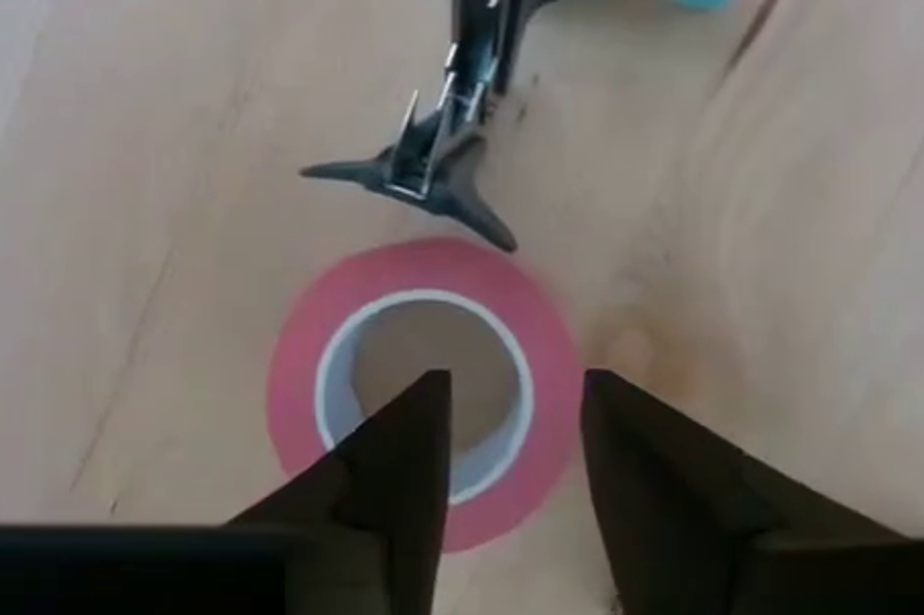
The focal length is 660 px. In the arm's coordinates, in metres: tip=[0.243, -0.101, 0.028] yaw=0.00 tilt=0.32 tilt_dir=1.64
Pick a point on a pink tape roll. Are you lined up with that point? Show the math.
Pink tape roll: at (550, 363)
Where the gripper would land: (509, 380)
Error right in the image ≈ 0.008 m
Error up in the image ≈ 0.003 m
Image right, in the arm's axes = (cos(yaw), sin(yaw)) = (cos(0.00), sin(0.00)) = (1.000, 0.000)
Image up, in the arm's axes = (-sin(yaw), cos(yaw)) = (0.000, 1.000)
Move = error right × image right + error up × image up = 0.008 × (1.000, 0.000) + 0.003 × (0.000, 1.000) = (0.008, 0.003) m
New position = tip + move = (0.243, -0.101) + (0.008, 0.003) = (0.251, -0.098) m
Distance to move = √(0.008² + 0.003²) = 0.009 m
Lined up (within 0.02 m)? 0.009 < 0.02, so yes
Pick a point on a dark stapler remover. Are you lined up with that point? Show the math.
Dark stapler remover: at (448, 135)
Where the gripper would land: (509, 380)
Error right in the image ≈ -0.011 m
Error up in the image ≈ 0.043 m
Image right, in the arm's axes = (cos(yaw), sin(yaw)) = (cos(0.00), sin(0.00)) = (1.000, 0.000)
Image up, in the arm's axes = (-sin(yaw), cos(yaw)) = (0.000, 1.000)
Move = error right × image right + error up × image up = -0.011 × (1.000, 0.000) + 0.043 × (0.000, 1.000) = (-0.011, 0.043) m
New position = tip + move = (0.243, -0.101) + (-0.011, 0.043) = (0.232, -0.058) m
Distance to move = √((-0.011)² + 0.043²) = 0.044 m
Lined up (within 0.02 m)? 0.044 ≥ 0.02, so no
